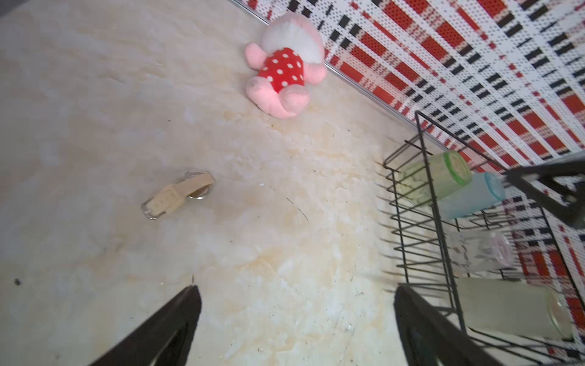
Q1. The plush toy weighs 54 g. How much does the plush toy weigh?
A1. The plush toy weighs 54 g.

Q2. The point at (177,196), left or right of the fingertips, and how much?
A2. Left: 4.8in.

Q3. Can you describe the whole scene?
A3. A pink and white plush toy and a small tan and silver item lie on a cream, marble-patterned surface. On the right is a dark wire basket holding several pale containers, with a red, white and dark woven-looking pattern behind it. Dark gripper parts show at the bottom edge.

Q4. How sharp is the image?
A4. Somewhat soft and blurry

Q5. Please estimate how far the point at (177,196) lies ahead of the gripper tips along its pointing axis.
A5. 4.9in.

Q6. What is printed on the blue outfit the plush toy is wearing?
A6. The plush toy's outfit is red rather than blue, and it has white dots on it.

